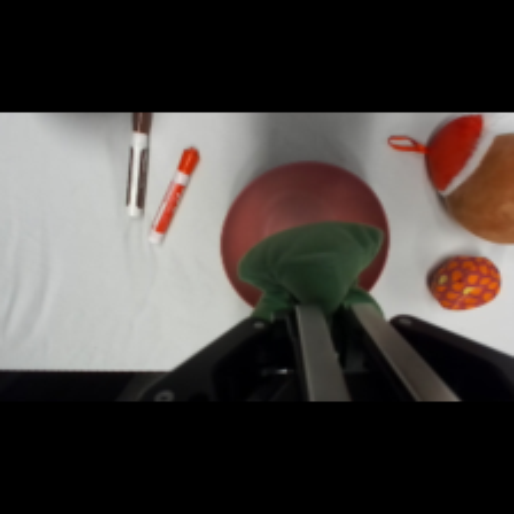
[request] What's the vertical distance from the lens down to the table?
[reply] 0.341 metres
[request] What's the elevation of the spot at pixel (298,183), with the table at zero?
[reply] 0.018 metres
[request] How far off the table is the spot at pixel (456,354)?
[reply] 0.262 metres
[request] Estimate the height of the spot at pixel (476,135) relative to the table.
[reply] 0.037 metres
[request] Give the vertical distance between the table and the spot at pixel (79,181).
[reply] 0.000 metres
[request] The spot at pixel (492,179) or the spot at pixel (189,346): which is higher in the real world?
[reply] the spot at pixel (492,179)
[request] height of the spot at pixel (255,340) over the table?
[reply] 0.254 metres
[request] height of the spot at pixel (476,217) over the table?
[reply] 0.054 metres
